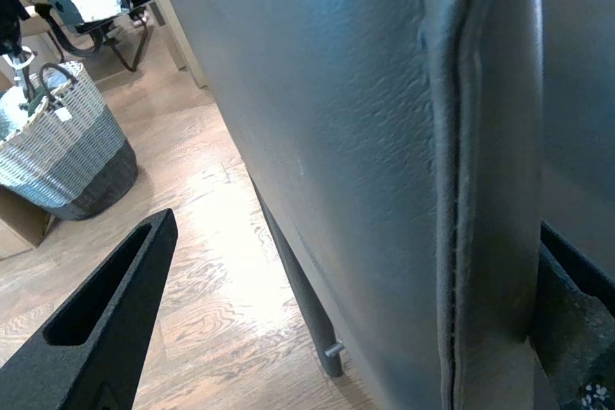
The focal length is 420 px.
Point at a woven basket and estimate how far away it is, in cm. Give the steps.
Location: (64, 163)
Opposite edges: (10, 189), (109, 110)
Apparent size = √((109 - 10)² + (189 - 110)²) = 127 px
Real size ≈ 38.3 cm
Depth = focal length · real size / apparent size = 420 · 38.3 / 127 = 126.7 cm
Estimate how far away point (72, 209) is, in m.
1.332
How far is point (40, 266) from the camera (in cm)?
129.7
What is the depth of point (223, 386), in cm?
84.9
